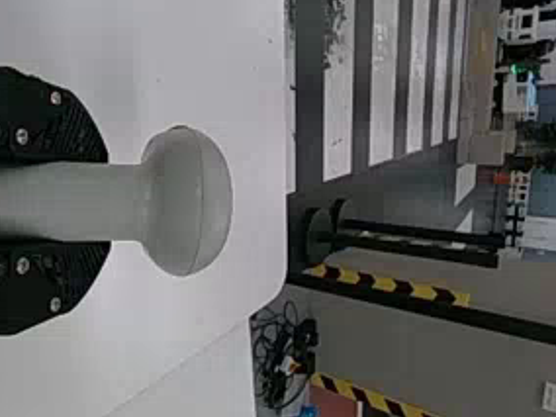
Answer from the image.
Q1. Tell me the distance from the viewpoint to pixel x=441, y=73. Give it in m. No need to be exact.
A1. 4.7

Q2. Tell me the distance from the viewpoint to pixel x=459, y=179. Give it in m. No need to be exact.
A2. 6.4

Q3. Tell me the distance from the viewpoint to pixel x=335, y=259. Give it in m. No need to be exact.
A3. 2.5

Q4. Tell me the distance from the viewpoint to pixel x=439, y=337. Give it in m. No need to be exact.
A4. 2.1

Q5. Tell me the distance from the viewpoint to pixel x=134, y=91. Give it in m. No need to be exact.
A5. 0.3

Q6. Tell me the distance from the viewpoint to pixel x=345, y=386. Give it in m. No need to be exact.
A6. 2.4

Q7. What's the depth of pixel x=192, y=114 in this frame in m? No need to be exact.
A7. 0.4

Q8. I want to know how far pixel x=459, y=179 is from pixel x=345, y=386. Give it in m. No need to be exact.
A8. 4.8

